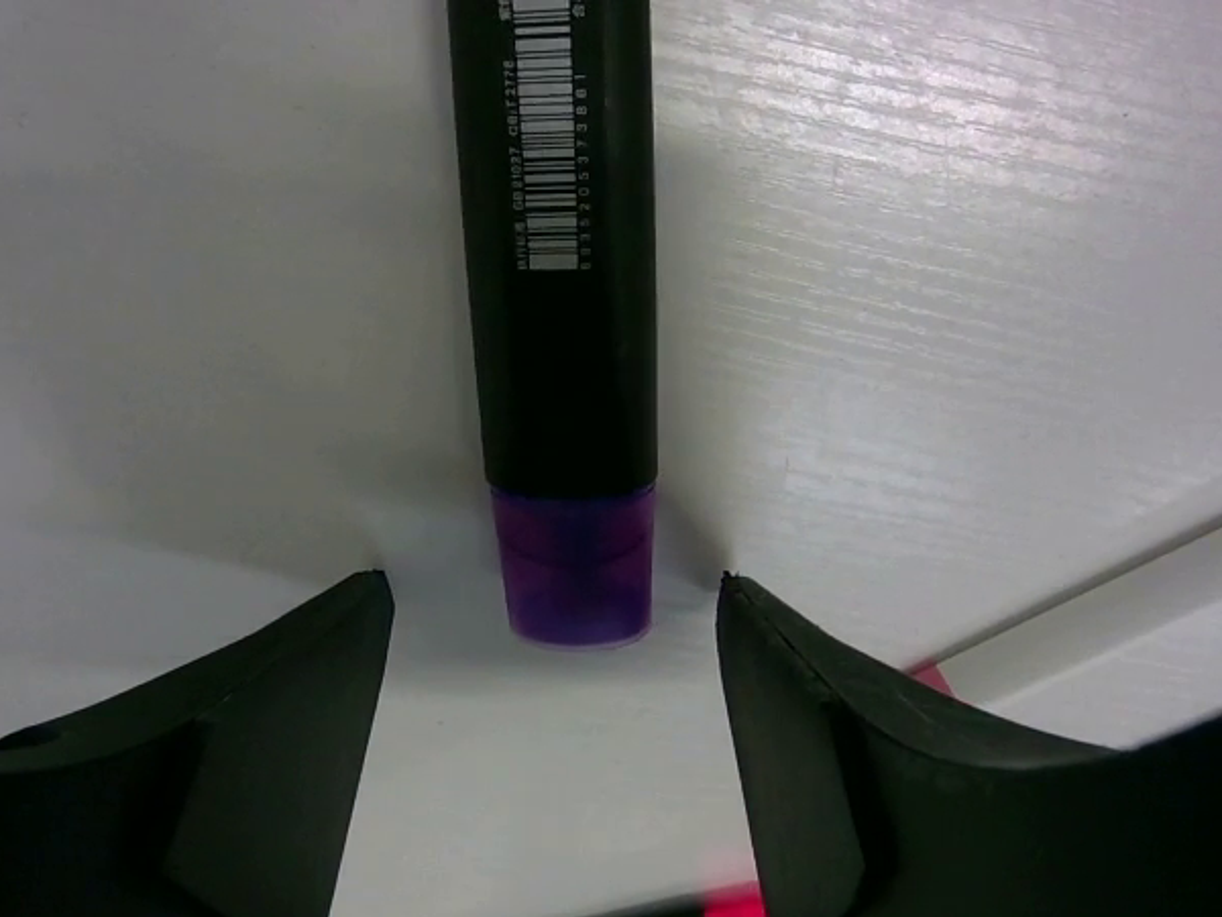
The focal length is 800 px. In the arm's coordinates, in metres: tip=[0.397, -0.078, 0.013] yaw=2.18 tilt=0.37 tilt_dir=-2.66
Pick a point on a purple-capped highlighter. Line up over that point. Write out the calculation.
Purple-capped highlighter: pixel (548, 72)
Going straight down, the gripper lands at: (546, 589)
Gap right in the picture ≈ 0.003 m
Gap up in the picture ≈ 0.086 m
Picture right, in the arm's axes = (cos(yaw), sin(yaw)) = (cos(2.18), sin(2.18)) = (-0.572, 0.820)
Picture up, in the arm's axes = (-sin(yaw), cos(yaw)) = (-0.820, -0.572)
Move = gap right × picture right + gap up × picture up = 0.003 × (-0.572, 0.820) + 0.086 × (-0.820, -0.572) = (-0.072, -0.047) m
Target = tip + move = (0.397, -0.078) + (-0.072, -0.047) = (0.325, -0.125) m
Length of the move = √((-0.072)² + (-0.047)²) = 0.086 m
Lined up to begin with (within 0.02 m)? 0.086 ≥ 0.02, so no
